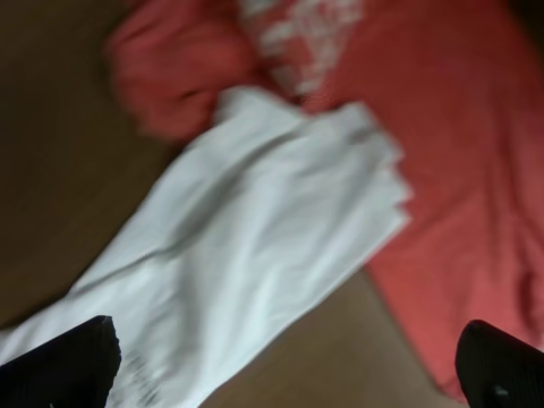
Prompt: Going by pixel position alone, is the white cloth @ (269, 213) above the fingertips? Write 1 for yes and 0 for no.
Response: 1.

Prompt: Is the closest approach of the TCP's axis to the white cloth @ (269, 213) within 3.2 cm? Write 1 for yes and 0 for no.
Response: 0

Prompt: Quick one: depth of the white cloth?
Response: The range from the camera to the white cloth is 30.6 cm.

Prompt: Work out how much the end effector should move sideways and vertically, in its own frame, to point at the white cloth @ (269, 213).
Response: The sideways and vertical offset from the gripper's axis to the white cloth @ (269, 213) is 1.6 cm left and 6.4 cm down.

